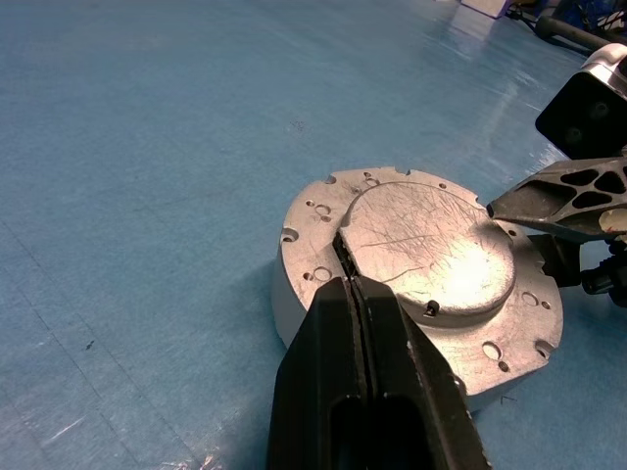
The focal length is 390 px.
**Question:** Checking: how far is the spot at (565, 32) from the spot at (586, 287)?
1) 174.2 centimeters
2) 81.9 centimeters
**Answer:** 2)

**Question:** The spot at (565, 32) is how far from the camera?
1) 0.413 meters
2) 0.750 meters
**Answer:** 2)

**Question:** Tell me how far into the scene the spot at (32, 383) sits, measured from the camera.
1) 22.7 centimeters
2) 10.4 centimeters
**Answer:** 2)

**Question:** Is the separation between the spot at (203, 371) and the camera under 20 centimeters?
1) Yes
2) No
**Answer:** 1)

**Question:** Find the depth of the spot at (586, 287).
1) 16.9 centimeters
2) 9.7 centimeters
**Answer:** 1)

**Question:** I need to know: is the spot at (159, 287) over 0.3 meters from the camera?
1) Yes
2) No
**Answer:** 2)

